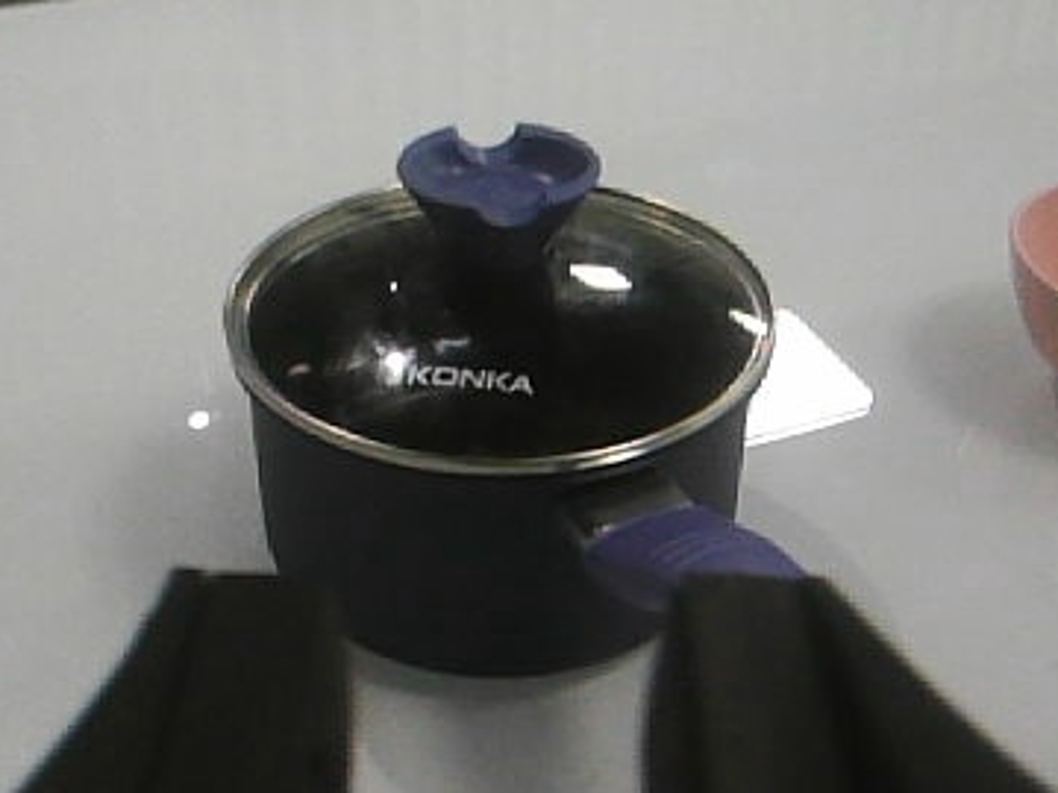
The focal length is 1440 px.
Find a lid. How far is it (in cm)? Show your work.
Position in the image: (501, 312)
Edge pixels: (230, 299), (768, 299)
Apparent size = 768 - 230 = 538 px
Physical size ≈ 17.0 cm
Distance from the camera = focal length × physical size / apparent size = 1440 × 17.0 / 538 = 45.5 cm
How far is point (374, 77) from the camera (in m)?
0.82
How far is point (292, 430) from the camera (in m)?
0.40
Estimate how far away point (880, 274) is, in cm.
63.9
